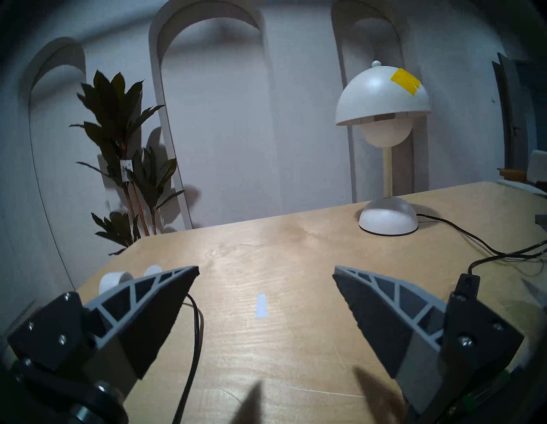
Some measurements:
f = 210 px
Of the surface at (177,96) and the surface at (353,298), nearest the camera position is the surface at (353,298).
Of the surface at (355,215) and the surface at (432,172), nearest the camera position is the surface at (355,215).
Of the surface at (369,368) and the surface at (365,405), nearest the camera position is the surface at (365,405).
The surface at (266,194) sits one hundred eighty-one centimetres from the camera.
